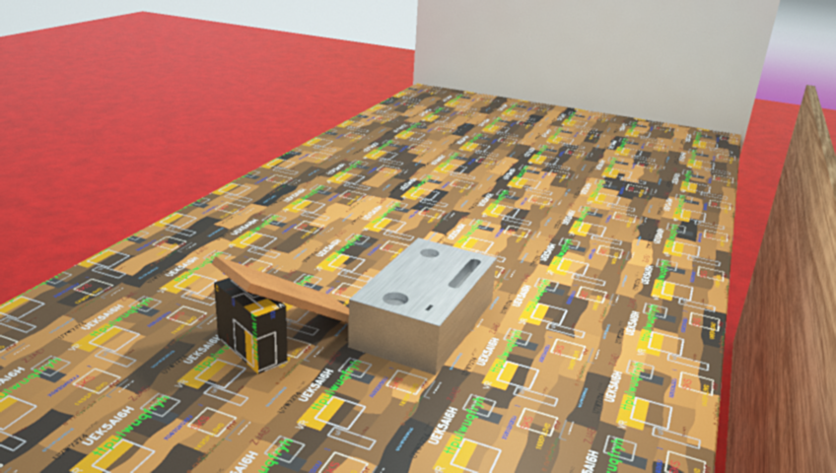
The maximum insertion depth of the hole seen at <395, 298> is 1.0 centimetres.
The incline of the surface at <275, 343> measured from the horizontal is 90 degrees.
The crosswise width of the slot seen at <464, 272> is 1.7 centimetres.
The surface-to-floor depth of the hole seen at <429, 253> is 0.9 centimetres.
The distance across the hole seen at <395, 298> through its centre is 3.4 centimetres.
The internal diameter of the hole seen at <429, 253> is 2.8 centimetres.
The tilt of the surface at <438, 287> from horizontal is 0 degrees.
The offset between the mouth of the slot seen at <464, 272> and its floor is 2.0 centimetres.
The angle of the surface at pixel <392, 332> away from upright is 0 degrees.
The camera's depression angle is 26 degrees.
